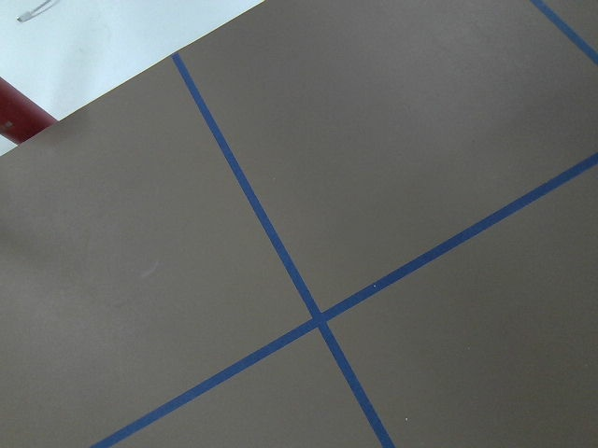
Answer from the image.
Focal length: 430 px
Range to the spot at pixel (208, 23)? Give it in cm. Approximately 73.4cm
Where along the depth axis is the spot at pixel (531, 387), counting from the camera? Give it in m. Approximately 0.391m
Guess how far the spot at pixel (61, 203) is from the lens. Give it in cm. Approximately 54.0cm
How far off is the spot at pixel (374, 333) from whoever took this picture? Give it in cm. Approximately 42.9cm
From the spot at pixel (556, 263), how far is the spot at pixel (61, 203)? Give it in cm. Approximately 56.2cm
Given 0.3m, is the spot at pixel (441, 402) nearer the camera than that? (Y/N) N
